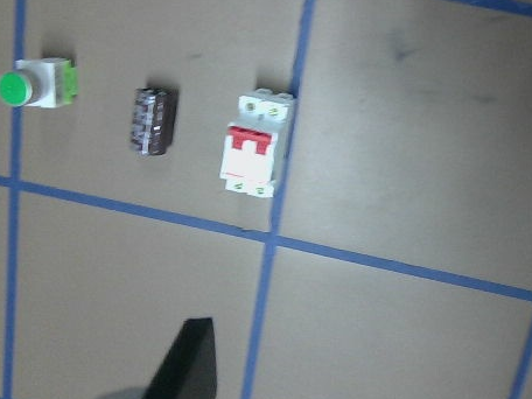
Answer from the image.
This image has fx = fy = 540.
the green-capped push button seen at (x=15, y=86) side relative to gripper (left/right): left
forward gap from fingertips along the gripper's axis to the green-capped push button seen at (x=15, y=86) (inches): 10.7
